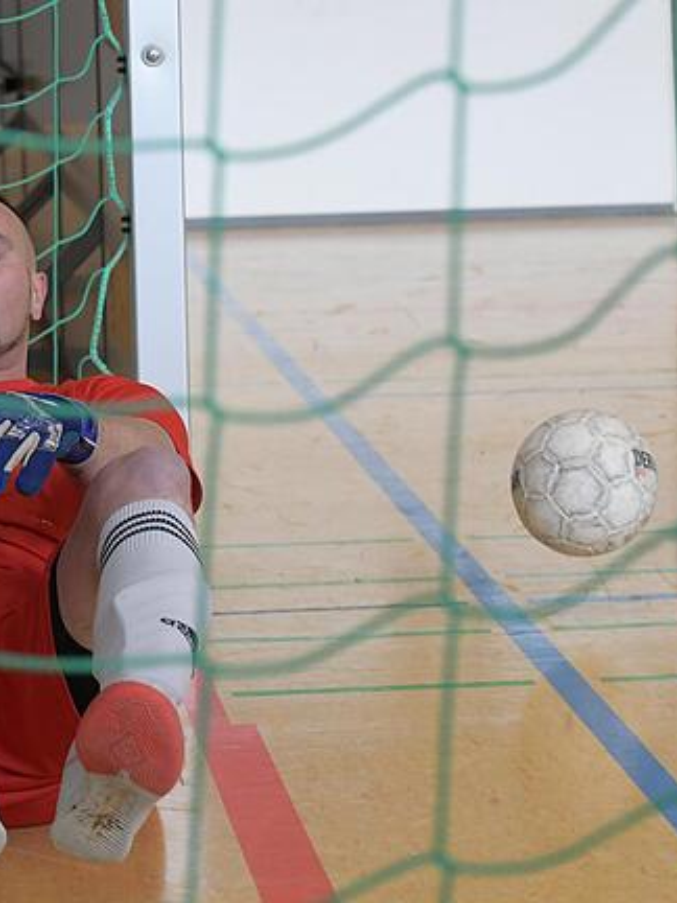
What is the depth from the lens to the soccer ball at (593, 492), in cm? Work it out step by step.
Edges: (509, 483), (659, 483)
True size across the view ~ 20.4 cm
Size in the image = 659 - 509 = 150 px
Focal length ~ 4520 px
Depth = focal length * true size / size in the image = 4520 * 20.4 / 150 = 614.7 cm
